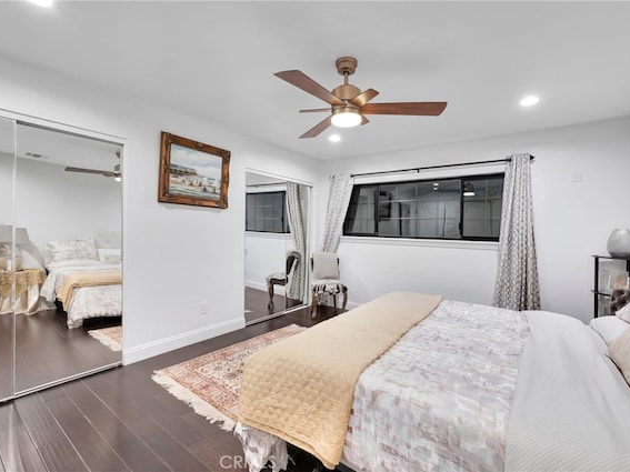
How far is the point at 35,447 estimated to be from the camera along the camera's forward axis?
1788 mm

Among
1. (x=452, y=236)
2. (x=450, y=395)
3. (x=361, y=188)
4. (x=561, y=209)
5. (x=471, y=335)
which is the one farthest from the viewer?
(x=361, y=188)

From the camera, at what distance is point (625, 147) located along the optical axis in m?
3.02

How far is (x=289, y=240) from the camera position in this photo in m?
5.71

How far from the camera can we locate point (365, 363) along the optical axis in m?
1.52

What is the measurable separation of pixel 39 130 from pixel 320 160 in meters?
3.63

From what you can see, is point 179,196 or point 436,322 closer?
point 436,322

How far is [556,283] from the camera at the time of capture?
3365 mm

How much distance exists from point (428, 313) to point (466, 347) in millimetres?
652

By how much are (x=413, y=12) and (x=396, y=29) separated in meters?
0.15

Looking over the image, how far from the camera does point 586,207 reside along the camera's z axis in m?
3.21

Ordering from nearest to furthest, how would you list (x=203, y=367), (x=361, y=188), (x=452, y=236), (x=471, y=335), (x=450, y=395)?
1. (x=450, y=395)
2. (x=471, y=335)
3. (x=203, y=367)
4. (x=452, y=236)
5. (x=361, y=188)

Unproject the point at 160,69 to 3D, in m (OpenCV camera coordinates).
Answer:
(-1.20, -1.30, 2.35)

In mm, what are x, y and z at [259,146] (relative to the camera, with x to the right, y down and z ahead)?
(-754, -1229, 4079)

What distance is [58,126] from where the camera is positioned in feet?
8.07

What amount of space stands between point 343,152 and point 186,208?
8.35ft

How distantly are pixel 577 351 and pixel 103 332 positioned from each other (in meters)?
4.08

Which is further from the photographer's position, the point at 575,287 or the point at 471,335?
the point at 575,287

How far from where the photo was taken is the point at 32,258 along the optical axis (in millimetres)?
2805

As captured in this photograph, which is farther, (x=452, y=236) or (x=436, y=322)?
(x=452, y=236)

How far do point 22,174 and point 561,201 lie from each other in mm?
5507

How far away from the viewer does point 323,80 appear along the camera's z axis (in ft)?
7.85

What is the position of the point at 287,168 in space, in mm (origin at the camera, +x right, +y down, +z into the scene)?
(-418, -1033, 4543)
